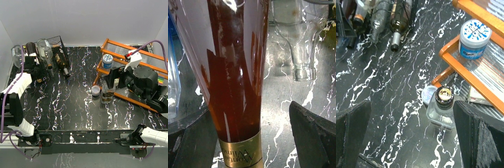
What's the fingertip-to-target distance if the target is the wine bottle near (234,70), in centimeters?

The distance from the fingertips to the wine bottle near (234,70) is 7.5 centimetres.

